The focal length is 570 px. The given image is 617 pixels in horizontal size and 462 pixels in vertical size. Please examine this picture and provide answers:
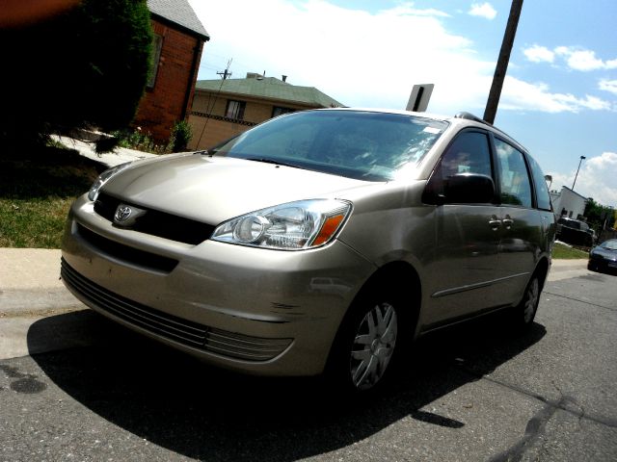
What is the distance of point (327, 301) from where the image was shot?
2.70 meters

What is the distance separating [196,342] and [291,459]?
691mm

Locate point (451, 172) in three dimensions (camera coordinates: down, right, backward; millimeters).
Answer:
(-391, 961, -3820)

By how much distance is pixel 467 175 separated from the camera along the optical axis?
3.59 meters

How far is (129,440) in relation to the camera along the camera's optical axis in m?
2.50

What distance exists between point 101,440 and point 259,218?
3.92 ft

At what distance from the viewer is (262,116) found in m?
34.0

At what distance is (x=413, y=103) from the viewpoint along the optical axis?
29.6ft

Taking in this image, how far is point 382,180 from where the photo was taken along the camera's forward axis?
3.30 metres

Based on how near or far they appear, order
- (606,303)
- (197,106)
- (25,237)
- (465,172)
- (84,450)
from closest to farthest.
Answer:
(84,450) < (465,172) < (25,237) < (606,303) < (197,106)

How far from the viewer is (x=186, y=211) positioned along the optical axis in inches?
109

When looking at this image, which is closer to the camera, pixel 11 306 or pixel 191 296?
pixel 191 296

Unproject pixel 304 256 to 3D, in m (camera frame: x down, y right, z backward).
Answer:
(0.12, -0.02, -2.62)

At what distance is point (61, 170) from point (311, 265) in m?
6.25

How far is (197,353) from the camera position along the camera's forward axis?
264 cm

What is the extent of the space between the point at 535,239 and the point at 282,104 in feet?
96.6

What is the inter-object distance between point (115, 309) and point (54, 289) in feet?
5.11

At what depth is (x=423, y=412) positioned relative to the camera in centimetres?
341

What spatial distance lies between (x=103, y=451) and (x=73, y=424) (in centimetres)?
26

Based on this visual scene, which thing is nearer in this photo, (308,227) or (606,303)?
(308,227)

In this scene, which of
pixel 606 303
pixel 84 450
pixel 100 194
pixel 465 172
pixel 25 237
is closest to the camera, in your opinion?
pixel 84 450

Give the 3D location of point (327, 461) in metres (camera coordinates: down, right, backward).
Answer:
(1.07, 0.09, -2.64)

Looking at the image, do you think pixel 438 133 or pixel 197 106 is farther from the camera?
pixel 197 106
